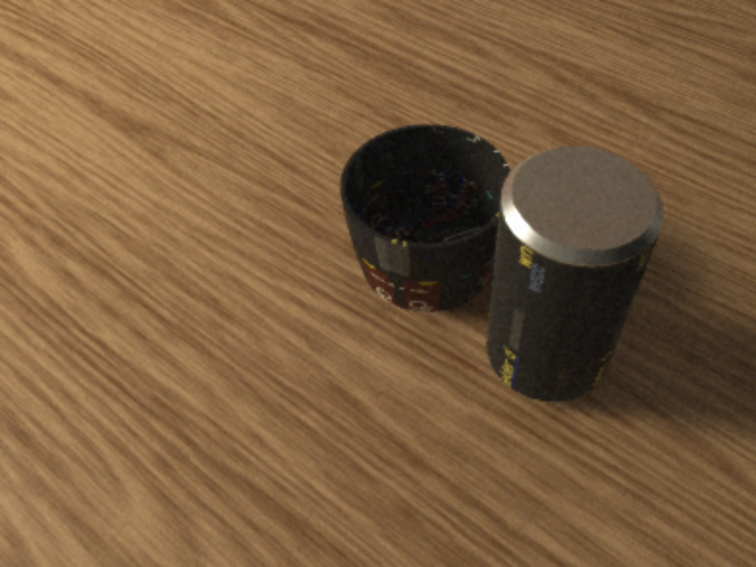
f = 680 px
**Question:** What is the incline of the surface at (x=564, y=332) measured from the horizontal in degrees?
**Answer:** 90 degrees

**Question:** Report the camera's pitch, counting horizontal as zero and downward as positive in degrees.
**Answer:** 53 degrees

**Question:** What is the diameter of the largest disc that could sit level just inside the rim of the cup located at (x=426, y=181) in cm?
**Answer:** 9cm

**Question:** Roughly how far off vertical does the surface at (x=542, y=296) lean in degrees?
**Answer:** 0 degrees

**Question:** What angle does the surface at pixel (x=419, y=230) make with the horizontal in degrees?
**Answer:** 0 degrees

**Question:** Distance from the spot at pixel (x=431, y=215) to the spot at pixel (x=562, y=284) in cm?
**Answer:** 17cm

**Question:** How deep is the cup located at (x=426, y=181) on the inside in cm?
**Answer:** 6cm

